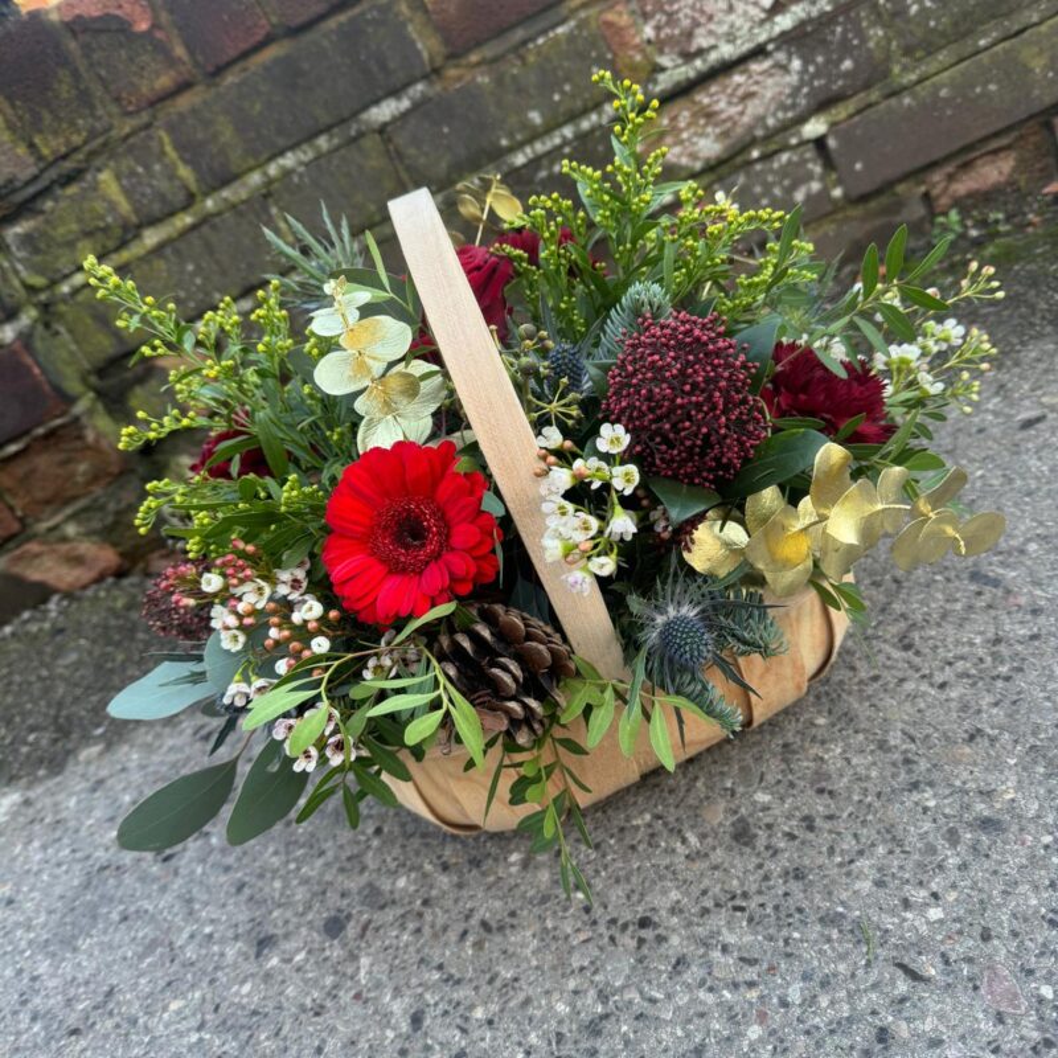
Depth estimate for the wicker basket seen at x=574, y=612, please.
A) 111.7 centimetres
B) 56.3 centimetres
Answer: B) 56.3 centimetres
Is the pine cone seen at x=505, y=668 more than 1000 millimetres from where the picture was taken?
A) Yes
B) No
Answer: B) No
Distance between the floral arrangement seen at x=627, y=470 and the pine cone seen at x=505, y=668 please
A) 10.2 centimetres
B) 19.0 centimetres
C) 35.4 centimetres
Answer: A) 10.2 centimetres
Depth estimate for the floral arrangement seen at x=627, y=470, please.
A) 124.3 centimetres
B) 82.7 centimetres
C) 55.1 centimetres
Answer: C) 55.1 centimetres
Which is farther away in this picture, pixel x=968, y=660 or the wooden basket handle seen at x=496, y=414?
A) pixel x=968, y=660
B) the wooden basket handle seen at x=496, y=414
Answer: A) pixel x=968, y=660
